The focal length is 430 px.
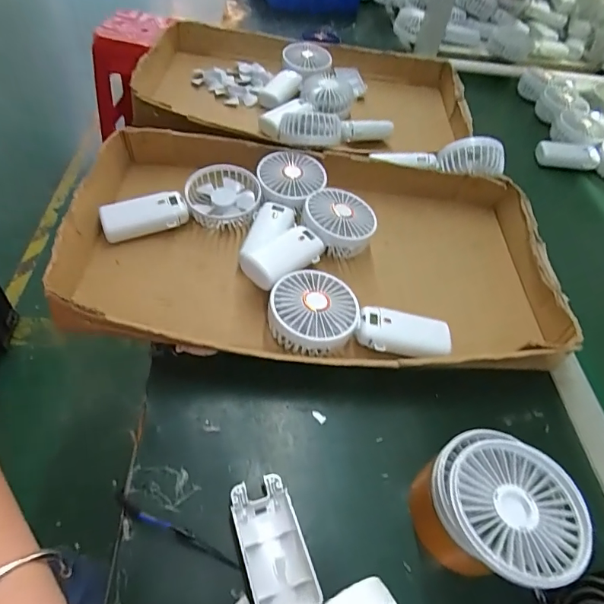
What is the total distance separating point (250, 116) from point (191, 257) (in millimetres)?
336

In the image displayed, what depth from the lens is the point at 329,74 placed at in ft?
2.427

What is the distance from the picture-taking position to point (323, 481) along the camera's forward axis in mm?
360

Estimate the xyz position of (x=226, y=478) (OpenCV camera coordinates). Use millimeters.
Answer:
(-62, 144, 353)

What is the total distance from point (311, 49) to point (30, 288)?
44.16 inches

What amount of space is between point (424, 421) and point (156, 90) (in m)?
0.669

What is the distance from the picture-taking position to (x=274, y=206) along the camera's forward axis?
0.518 meters

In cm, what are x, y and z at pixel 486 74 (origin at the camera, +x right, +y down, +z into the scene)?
(38.6, -47.5, 90.6)

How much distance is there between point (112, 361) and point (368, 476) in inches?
39.50

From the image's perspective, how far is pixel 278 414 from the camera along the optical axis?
0.394 metres

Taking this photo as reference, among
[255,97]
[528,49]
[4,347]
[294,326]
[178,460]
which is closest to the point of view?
[178,460]

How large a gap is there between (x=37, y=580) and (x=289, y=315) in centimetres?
25.8

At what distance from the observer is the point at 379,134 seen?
2.188ft

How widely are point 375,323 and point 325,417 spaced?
10.3cm

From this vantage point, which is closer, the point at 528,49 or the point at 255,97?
the point at 255,97

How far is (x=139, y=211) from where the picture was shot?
1.613ft

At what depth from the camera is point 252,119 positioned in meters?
0.712

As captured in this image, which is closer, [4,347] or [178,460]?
[178,460]

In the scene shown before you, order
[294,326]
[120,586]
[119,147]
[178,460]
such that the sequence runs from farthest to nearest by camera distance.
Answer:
1. [119,147]
2. [294,326]
3. [178,460]
4. [120,586]

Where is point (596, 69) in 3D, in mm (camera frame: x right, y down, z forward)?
(665, -526, 980)

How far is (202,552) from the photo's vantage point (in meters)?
0.319

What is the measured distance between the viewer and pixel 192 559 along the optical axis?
1.038 ft

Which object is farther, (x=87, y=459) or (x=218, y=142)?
(x=87, y=459)
